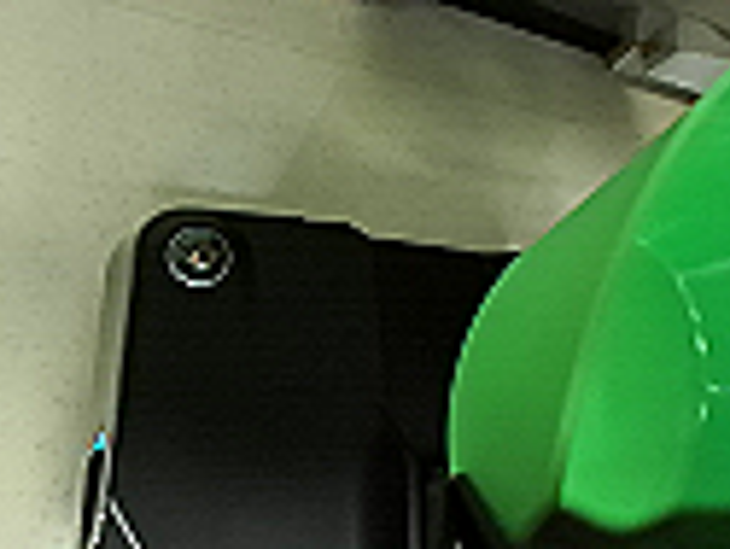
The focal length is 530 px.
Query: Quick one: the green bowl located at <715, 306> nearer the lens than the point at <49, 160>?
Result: Yes.
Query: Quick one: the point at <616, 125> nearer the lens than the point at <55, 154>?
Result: No.
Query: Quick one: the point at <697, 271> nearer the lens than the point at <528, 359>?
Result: No.
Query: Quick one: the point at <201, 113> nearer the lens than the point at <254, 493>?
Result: No.
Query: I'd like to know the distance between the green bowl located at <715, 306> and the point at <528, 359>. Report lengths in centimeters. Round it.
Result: 10 cm.
